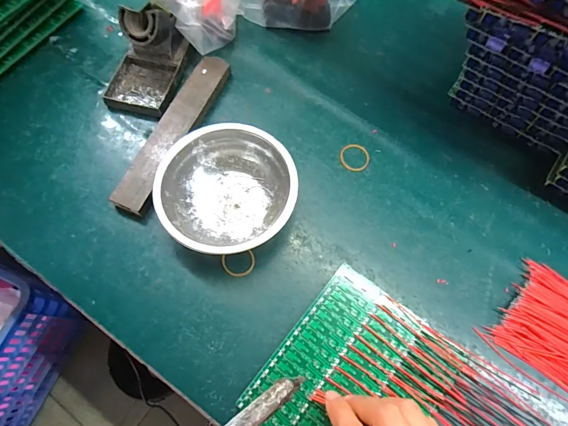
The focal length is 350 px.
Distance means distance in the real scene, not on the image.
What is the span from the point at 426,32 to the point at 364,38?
72mm

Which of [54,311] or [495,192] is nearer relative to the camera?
[495,192]

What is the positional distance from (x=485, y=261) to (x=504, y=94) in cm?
16.7

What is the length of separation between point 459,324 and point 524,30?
9.44 inches

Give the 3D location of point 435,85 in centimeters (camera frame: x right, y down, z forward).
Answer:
(17.0, -14.4, 40.8)

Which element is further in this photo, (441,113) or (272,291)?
(441,113)

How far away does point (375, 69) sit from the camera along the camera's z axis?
41.9 centimetres

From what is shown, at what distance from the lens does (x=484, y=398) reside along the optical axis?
28.7 cm

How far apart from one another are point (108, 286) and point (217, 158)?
6.38 inches

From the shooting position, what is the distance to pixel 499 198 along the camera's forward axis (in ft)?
1.19

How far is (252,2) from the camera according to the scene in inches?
17.65

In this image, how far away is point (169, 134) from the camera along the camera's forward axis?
36.4cm

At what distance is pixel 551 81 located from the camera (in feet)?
1.05

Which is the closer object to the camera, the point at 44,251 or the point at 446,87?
the point at 44,251

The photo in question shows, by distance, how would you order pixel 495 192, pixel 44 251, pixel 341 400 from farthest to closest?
pixel 495 192 > pixel 44 251 > pixel 341 400

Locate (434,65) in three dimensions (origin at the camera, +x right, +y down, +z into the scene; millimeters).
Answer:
(172, -169, 416)

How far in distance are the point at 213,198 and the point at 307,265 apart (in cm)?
11.5

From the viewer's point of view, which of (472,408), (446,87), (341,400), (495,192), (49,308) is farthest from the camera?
(49,308)

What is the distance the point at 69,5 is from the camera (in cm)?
44.3

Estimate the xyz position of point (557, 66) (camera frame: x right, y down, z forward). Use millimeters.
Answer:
(229, -122, 308)

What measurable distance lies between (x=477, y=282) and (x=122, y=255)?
33.5 cm

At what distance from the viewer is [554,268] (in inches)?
13.28

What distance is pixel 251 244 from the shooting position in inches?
11.83
